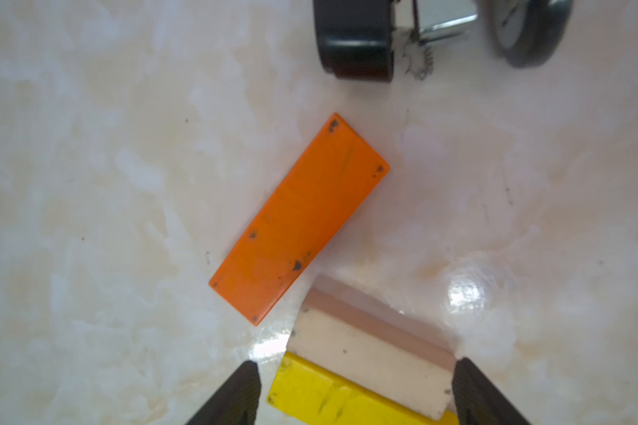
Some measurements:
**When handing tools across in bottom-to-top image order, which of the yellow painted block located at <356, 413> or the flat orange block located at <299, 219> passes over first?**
the yellow painted block

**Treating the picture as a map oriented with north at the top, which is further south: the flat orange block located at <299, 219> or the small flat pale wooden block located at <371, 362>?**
the small flat pale wooden block

